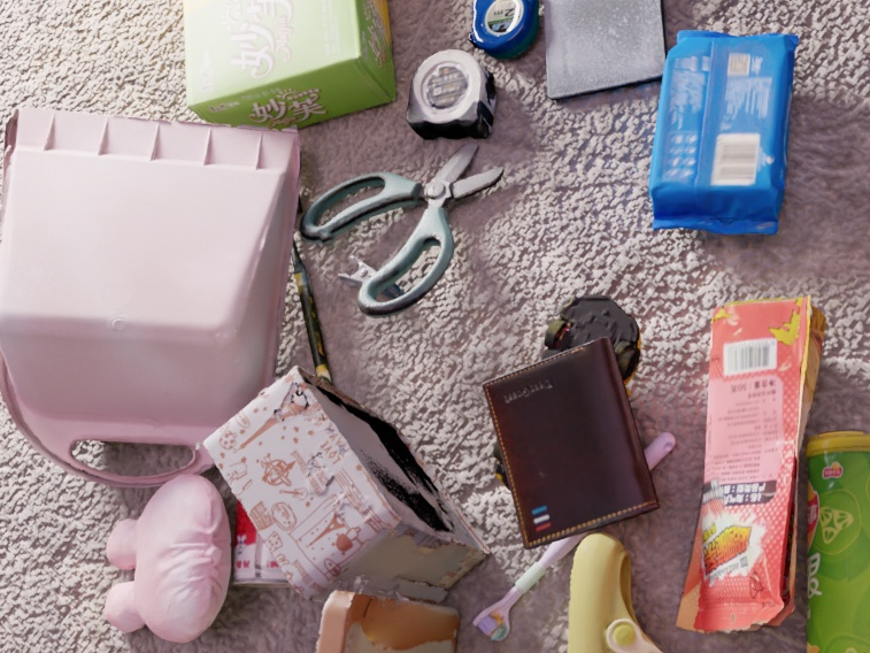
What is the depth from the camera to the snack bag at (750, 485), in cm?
66.6
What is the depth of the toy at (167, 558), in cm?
78.2
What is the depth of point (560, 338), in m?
0.720
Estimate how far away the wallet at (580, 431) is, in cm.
70.6
